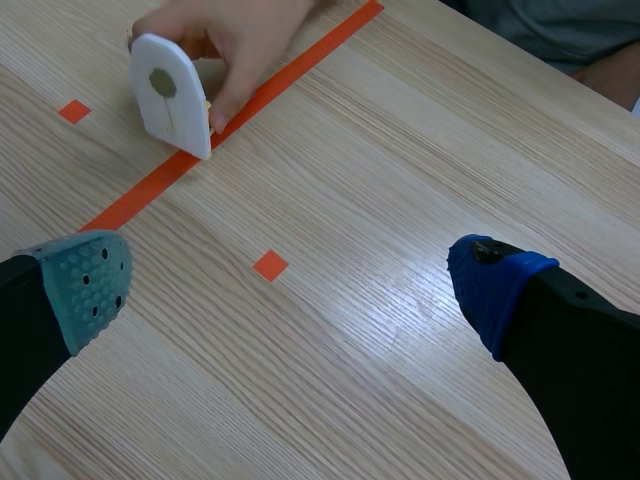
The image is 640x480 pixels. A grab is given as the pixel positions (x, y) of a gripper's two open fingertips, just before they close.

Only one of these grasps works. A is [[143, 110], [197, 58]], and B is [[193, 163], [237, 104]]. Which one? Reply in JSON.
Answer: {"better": "A", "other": "misses"}

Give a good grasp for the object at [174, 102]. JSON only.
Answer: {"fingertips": [[121, 58], [219, 109]]}

